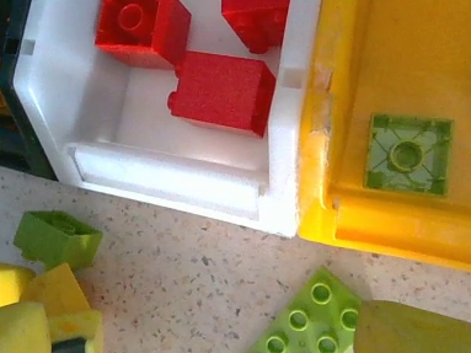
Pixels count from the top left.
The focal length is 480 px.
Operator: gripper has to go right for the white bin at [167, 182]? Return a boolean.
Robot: false
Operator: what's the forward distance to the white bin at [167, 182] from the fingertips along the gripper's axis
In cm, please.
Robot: 11.8cm
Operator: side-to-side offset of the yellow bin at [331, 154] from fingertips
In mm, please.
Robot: right: 47mm
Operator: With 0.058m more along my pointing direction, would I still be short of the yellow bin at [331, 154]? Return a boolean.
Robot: true
